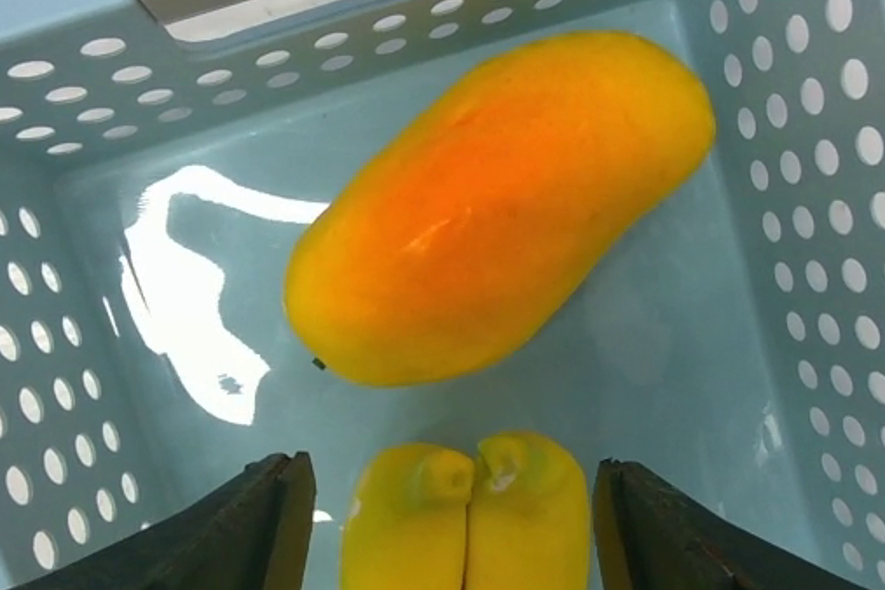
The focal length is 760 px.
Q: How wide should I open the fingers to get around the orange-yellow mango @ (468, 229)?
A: 5.6 centimeters
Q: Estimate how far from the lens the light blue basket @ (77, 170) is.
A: 21.0 centimeters
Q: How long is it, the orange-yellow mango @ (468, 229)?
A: 11.0 centimeters
